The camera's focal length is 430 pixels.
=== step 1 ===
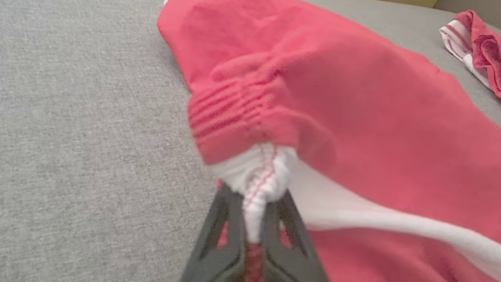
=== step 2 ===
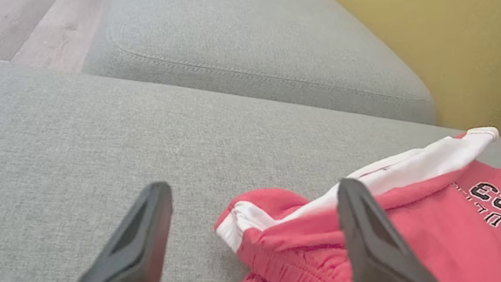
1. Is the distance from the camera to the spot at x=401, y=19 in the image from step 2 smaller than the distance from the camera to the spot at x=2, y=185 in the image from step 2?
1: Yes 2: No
2
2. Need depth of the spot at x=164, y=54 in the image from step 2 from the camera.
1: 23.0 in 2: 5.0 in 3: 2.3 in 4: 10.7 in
1
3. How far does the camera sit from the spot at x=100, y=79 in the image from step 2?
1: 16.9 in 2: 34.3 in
1
